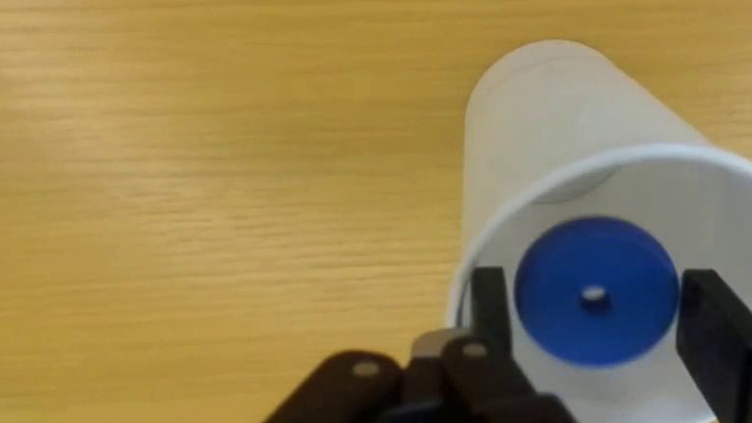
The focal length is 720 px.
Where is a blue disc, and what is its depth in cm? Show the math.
Pixel: (581, 256)
Endpoints: (596, 217), (596, 367)
Size in the image = 367 - 217 = 150 px
Physical size ≈ 3.7 cm
Depth = focal length × physical size / size in the image = 720 × 3.7 / 150 = 17.8 cm
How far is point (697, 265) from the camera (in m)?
0.199
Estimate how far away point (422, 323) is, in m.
0.300
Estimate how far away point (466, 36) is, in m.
0.237
